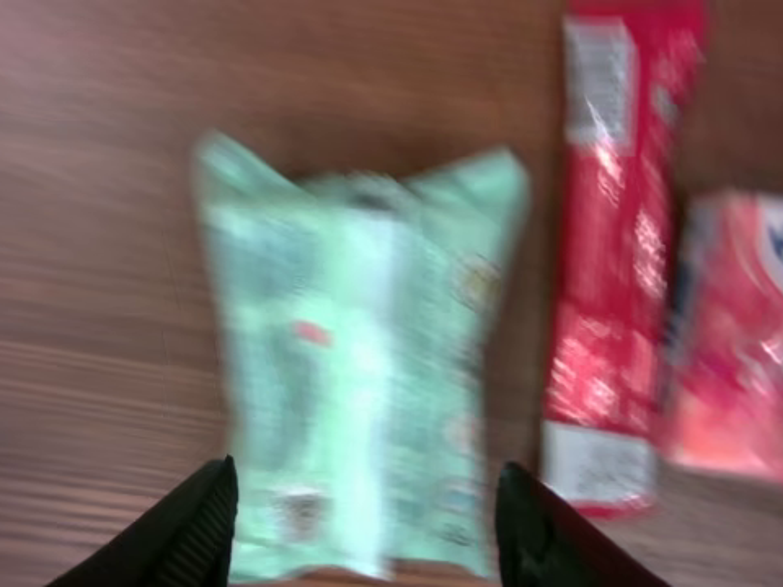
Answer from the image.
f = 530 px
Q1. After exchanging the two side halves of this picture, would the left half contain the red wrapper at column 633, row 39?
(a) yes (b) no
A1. a

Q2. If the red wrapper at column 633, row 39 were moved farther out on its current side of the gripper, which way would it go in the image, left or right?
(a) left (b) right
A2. b

